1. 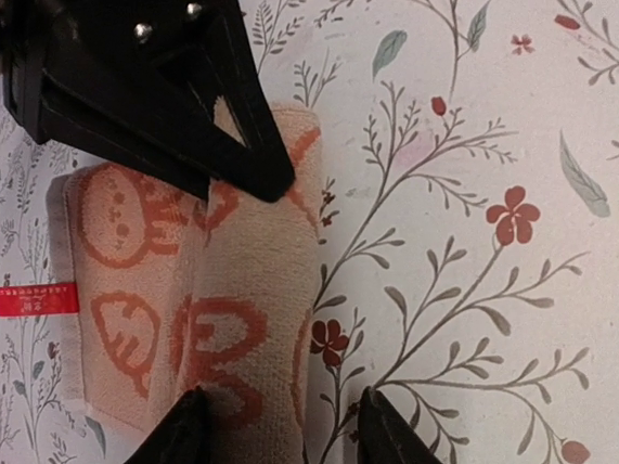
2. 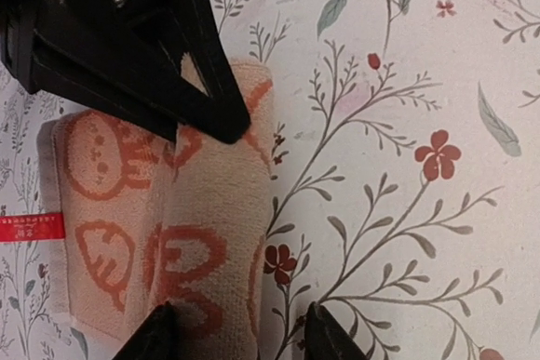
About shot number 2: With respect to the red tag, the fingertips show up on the right side of the frame.
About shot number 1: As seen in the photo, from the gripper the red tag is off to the left.
